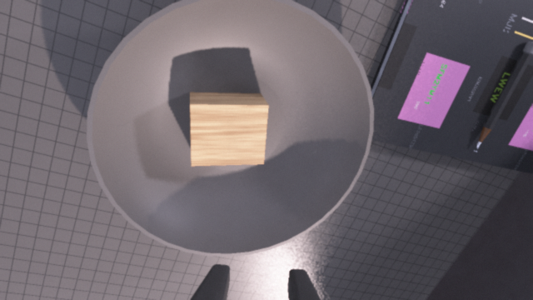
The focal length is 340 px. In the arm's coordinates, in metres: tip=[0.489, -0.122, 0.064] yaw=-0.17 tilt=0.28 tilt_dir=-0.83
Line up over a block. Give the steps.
Block: pixel (227, 128)
Where the gripper would land: (227, 145)
Offset right in the image ≈ 0.001 m
Offset up in the image ≈ 0.013 m
Image right, in the arm's axes = (cos(yaw), sin(yaw)) = (cos(-0.17), sin(-0.17)) = (0.986, -0.169)
Image up, in the arm's axes = (-sin(yaw), cos(yaw)) = (0.169, 0.986)
Move = offset right × image right + offset up × image up = 0.001 × (0.986, -0.169) + 0.013 × (0.169, 0.986) = (0.003, 0.013) m
New position = tip + move = (0.489, -0.122) + (0.003, 0.013) = (0.492, -0.109) m
Distance to move = √(0.003² + 0.013²) = 0.013 m
Lined up before the move (within 0.02 m)? 0.013 < 0.02, so yes
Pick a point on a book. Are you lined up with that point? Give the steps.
Book: pixel (457, 81)
Where the gripper would land: (227, 145)
Offset right in the image ≈ 0.192 m
Offset up in the image ≈ 0.042 m
Image right, in the arm's axes = (cos(yaw), sin(yaw)) = (cos(-0.17), sin(-0.17)) = (0.986, -0.169)
Image up, in the arm's axes = (-sin(yaw), cos(yaw)) = (0.169, 0.986)
Move = offset right × image right + offset up × image up = 0.192 × (0.986, -0.169) + 0.042 × (0.169, 0.986) = (0.196, 0.009) m
New position = tip + move = (0.489, -0.122) + (0.196, 0.009) = (0.685, -0.113) m
Distance to move = √(0.196² + 0.009²) = 0.196 m
Lined up (within 0.02 m)? 0.196 ≥ 0.02, so no
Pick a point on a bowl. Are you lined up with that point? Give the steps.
Bowl: pixel (230, 61)
Where the gripper would land: (227, 145)
Offset right in the image ≈ 0.005 m
Offset up in the image ≈ 0.054 m
Image right, in the arm's axes = (cos(yaw), sin(yaw)) = (cos(-0.17), sin(-0.17)) = (0.986, -0.169)
Image up, in the arm's axes = (-sin(yaw), cos(yaw)) = (0.169, 0.986)
Move = offset right × image right + offset up × image up = 0.005 × (0.986, -0.169) + 0.054 × (0.169, 0.986) = (0.014, 0.052) m
New position = tip + move = (0.489, -0.122) + (0.014, 0.052) = (0.503, -0.070) m
Distance to move = √(0.014² + 0.052²) = 0.054 m
Lined up (within 0.02 m)? 0.054 ≥ 0.02, so no
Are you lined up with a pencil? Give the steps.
Pencil: pixel (507, 90)
Where the gripper would land: (227, 145)
Offset right in the image ≈ 0.237 m
Offset up in the image ≈ 0.037 m
Image right, in the arm's axes = (cos(yaw), sin(yaw)) = (cos(-0.17), sin(-0.17)) = (0.986, -0.169)
Image up, in the arm's axes = (-sin(yaw), cos(yaw)) = (0.169, 0.986)
Move = offset right × image right + offset up × image up = 0.237 × (0.986, -0.169) + 0.037 × (0.169, 0.986) = (0.240, -0.004) m
New position = tip + move = (0.489, -0.122) + (0.240, -0.004) = (0.729, -0.126) m
Distance to move = √(0.240² + (-0.004)²) = 0.240 m
Lined up (within 0.02 m)? 0.240 ≥ 0.02, so no
